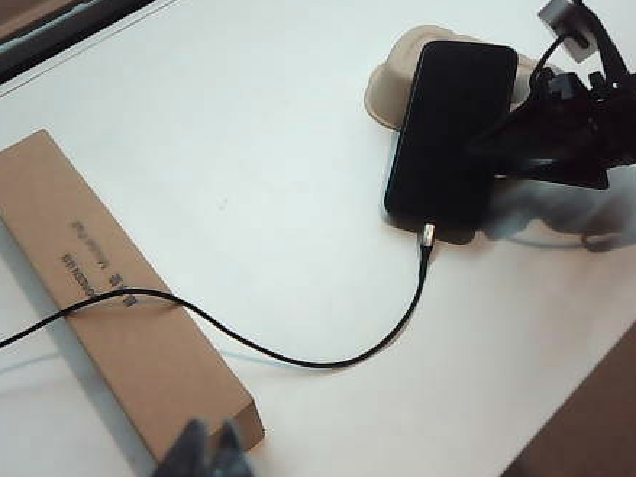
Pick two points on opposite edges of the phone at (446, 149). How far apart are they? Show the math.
Actual size ≈ 16.2 cm
Opposite edges: (431, 223), (470, 43)
Apparent size = √((470 − 431)² + (223 − 43)²) = 184 px
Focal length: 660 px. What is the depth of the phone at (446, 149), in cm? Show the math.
Depth = focal length × actual size ÷ apparent size = 660 × 16.2 ÷ 184 = 58.1 cm
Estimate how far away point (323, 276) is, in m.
0.526
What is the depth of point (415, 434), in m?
0.451
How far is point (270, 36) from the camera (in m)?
0.701
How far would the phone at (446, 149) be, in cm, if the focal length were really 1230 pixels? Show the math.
Depth = focal length × actual size ÷ apparent size = 1230 × 16.2 ÷ 184 = 108.3 cm
